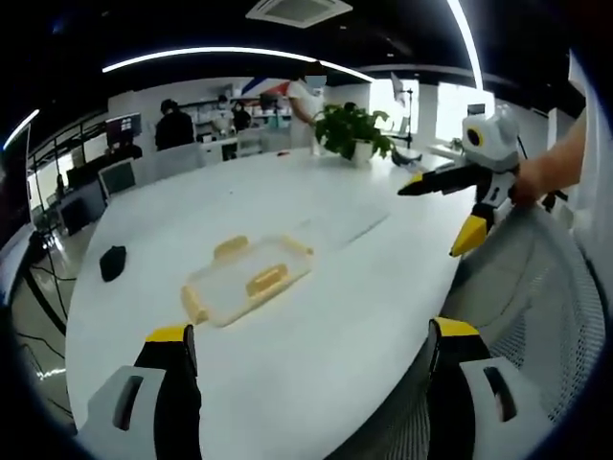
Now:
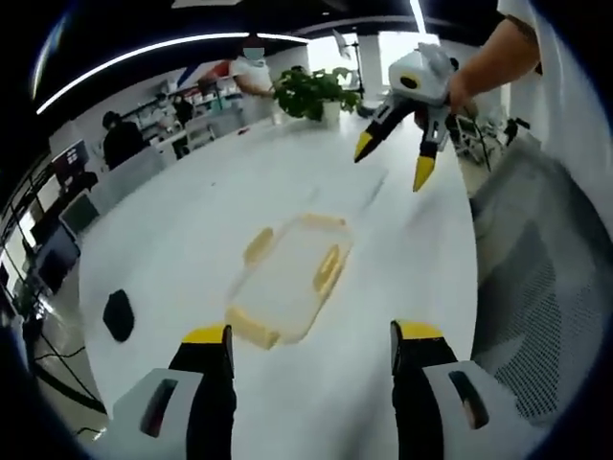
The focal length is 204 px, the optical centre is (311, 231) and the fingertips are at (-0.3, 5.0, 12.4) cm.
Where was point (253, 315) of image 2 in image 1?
[200, 297]
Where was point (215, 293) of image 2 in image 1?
[185, 273]
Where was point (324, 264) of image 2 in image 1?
[262, 275]
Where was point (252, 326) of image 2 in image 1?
[192, 302]
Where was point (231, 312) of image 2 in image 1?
[185, 288]
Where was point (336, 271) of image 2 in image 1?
[278, 287]
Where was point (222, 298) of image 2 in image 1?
[186, 278]
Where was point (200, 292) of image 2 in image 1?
[176, 269]
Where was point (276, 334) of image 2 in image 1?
[204, 316]
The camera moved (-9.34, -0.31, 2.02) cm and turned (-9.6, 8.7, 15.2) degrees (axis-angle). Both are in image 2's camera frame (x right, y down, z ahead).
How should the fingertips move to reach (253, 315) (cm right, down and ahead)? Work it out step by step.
In image 1: (200, 297)
Lens distortion: too large to triangulate
Estimated depth ≈ 20.8 cm
Right of the camera ≈ -6.6 cm
Down from the camera ≈ 9.5 cm
Offset = (right, down, depth) - fingertips = (-6.6, 9.5, 20.8) - (-0.3, 5.0, 12.4) = (-6.3, 4.5, 8.4) cm
Is that point where the fingertips would close? no
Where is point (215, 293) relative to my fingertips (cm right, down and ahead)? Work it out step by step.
In image 1: (185, 273)
Lens distortion: too large to triangulate
Estimated depth ≈ 23.4 cm
Right of the camera ≈ -12.6 cm
Down from the camera ≈ 8.1 cm
Offset = (right, down, depth) - fingertips = (-12.6, 8.1, 23.4) - (-0.3, 5.0, 12.4) = (-12.3, 3.1, 11.0) cm
Is that point where the fingertips would close? no
